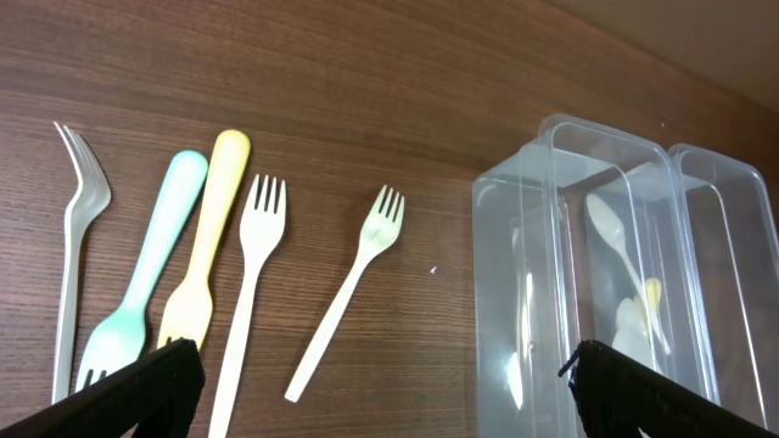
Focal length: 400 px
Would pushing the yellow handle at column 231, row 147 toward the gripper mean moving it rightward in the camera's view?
yes

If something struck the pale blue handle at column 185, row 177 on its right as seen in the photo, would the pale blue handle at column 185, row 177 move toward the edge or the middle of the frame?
the edge

